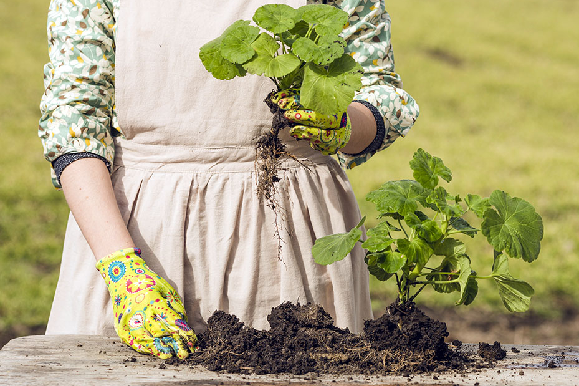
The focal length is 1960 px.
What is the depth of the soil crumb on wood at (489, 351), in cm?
259.8
